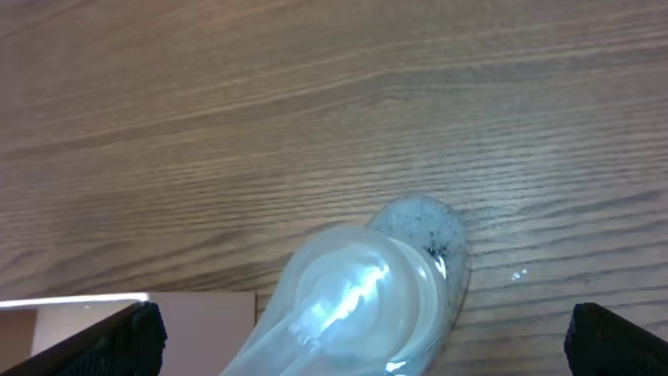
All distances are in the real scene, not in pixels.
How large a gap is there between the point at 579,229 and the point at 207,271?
0.241 meters

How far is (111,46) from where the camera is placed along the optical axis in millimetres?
395

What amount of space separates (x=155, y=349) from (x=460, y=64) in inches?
9.92

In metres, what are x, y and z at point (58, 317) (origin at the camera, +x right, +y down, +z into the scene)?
(-0.206, 0.097, 0.334)

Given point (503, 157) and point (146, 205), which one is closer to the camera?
point (503, 157)

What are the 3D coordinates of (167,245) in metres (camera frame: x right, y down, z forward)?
(-0.122, 0.042, 0.321)

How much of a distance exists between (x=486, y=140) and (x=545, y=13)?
0.097m

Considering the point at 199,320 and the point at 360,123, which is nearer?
the point at 199,320

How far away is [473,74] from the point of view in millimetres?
276

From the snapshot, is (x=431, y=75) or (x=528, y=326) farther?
(x=431, y=75)

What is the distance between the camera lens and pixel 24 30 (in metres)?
0.441

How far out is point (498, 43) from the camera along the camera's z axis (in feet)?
0.902

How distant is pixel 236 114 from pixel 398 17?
5.58 inches

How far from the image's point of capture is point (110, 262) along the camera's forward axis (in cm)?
33.4

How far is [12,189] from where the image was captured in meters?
0.391

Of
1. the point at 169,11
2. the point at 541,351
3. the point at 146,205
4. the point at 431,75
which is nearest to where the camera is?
the point at 541,351

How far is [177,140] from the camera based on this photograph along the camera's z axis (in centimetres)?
34.1

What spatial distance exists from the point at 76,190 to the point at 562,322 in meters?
0.373

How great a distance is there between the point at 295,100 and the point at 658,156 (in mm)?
235

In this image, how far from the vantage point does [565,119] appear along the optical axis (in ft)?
0.823

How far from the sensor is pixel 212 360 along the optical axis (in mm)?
237

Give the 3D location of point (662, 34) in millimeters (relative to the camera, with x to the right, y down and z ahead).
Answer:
(201, -94, 243)

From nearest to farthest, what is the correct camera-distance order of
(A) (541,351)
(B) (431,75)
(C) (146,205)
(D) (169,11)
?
(A) (541,351)
(B) (431,75)
(C) (146,205)
(D) (169,11)
